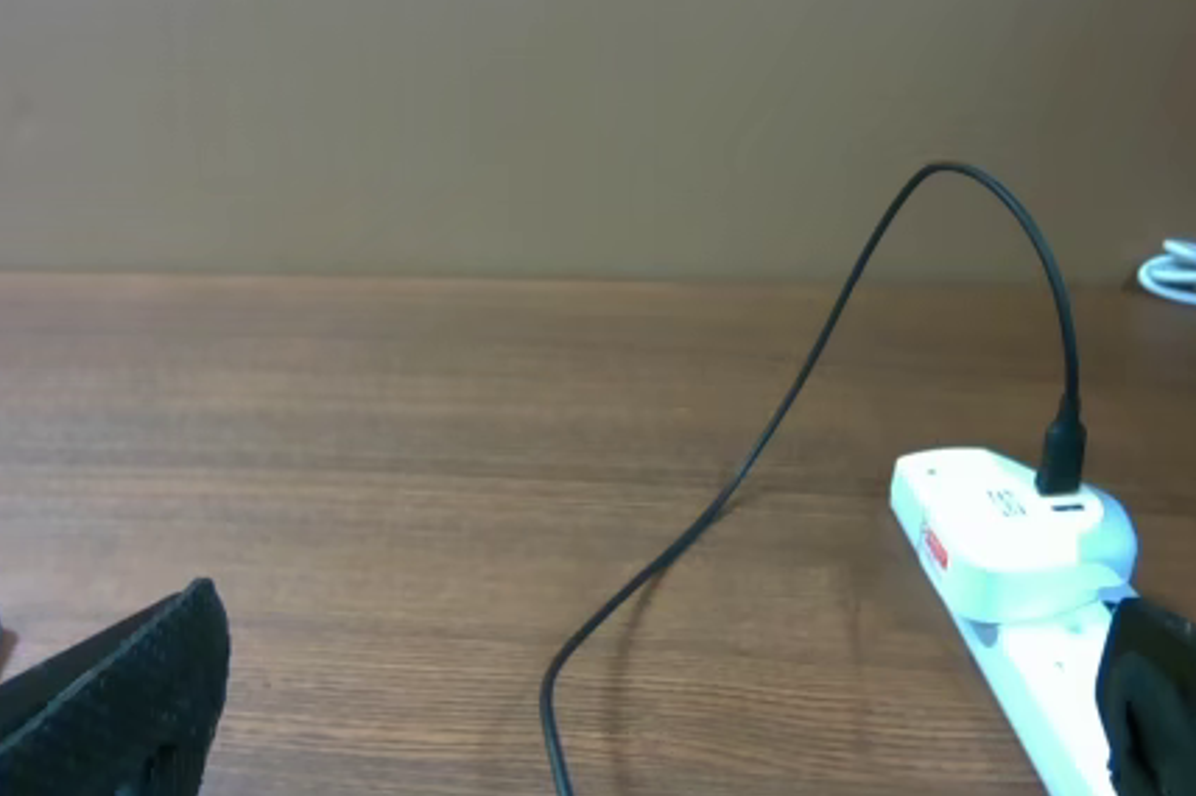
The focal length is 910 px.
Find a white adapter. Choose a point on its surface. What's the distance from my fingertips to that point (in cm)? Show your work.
Where the fingertips would meet: at (662, 640), depth ≈ 9.5 cm
White adapter: at (1024, 551), depth ≈ 29.9 cm
Ahead = object depth - fingertip depth = 29.9 - 9.5 = 20.4 cm
Right of the fingertips ≈ 11.9 cm
Down from the fingertips ≈ 4.6 cm
Straight-line distance = √(ahead² + right² + down²) = √(20.4² + 11.9² + 4.6²) = 24.1 cm
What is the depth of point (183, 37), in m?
0.58
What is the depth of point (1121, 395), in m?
0.49
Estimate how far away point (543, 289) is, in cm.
61.7
